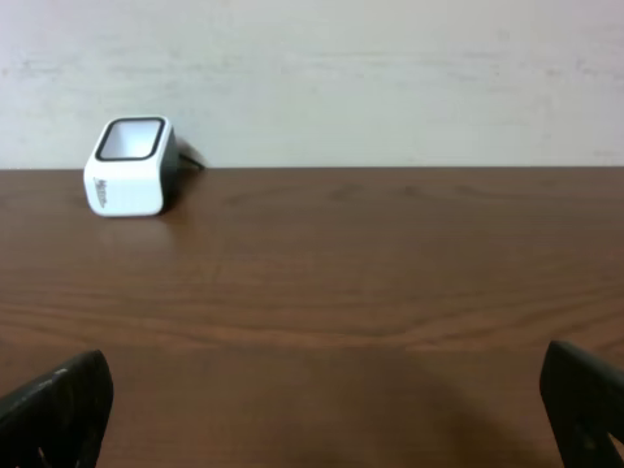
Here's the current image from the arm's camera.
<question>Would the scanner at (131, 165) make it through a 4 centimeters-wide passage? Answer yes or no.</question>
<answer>No</answer>
